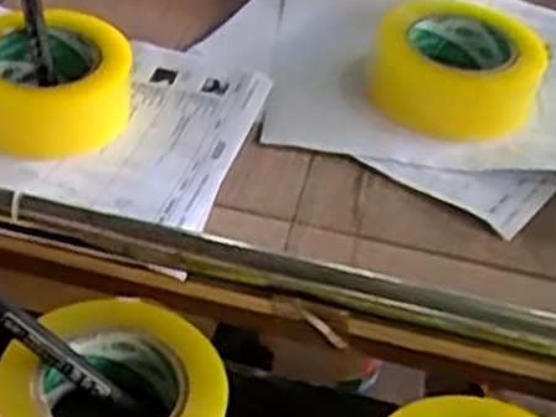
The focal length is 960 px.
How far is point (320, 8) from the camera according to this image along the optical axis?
2.522 ft

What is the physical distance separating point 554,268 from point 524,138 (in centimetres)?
12.9

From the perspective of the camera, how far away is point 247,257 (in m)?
0.546

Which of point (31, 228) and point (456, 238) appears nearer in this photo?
point (31, 228)

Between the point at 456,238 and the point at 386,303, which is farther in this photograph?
the point at 456,238

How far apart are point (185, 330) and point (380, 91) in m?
0.295

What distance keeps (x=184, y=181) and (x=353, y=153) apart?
125 millimetres

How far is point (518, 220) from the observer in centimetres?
65.6

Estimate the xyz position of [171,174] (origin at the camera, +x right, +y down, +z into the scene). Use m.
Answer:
(-0.071, -0.023, 0.640)

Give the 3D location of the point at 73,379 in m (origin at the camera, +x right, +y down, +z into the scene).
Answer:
(-0.109, 0.091, 0.503)

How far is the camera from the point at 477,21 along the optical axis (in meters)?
0.726

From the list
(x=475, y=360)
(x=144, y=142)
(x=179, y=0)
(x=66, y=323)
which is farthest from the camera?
(x=179, y=0)

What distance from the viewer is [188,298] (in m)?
0.594

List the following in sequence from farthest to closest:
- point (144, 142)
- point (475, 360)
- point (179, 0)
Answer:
point (179, 0), point (144, 142), point (475, 360)

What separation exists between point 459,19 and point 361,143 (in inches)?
4.88

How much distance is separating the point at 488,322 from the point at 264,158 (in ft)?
0.651

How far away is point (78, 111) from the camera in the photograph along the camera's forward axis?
609 mm

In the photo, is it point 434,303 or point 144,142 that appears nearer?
point 434,303

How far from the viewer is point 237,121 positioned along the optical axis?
2.249 feet

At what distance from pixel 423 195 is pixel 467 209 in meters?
0.030

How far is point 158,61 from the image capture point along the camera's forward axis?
70.7 centimetres

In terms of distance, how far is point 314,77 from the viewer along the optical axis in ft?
2.419

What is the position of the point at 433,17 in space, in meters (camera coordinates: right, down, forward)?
(0.112, -0.139, 0.733)
